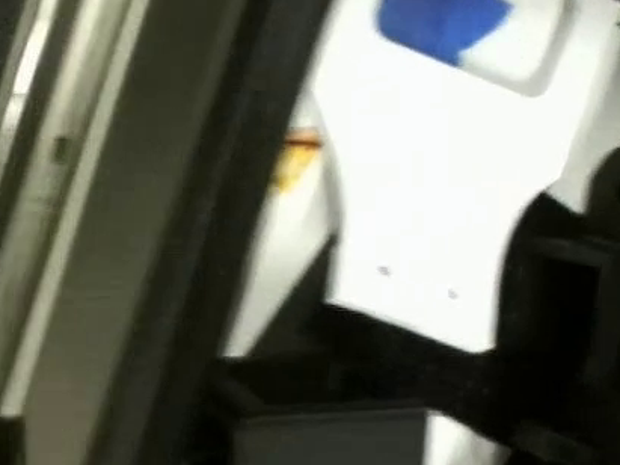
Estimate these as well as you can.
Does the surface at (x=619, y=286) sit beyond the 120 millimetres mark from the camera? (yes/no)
Yes
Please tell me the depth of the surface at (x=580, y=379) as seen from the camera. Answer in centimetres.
Roughly 27.0 centimetres
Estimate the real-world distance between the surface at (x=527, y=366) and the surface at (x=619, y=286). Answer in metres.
Roughly 0.029 metres
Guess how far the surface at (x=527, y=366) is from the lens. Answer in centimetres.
Roughly 27.4 centimetres
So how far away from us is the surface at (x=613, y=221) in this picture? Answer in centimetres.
Roughly 27.5 centimetres
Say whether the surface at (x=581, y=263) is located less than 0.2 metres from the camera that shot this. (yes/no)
No
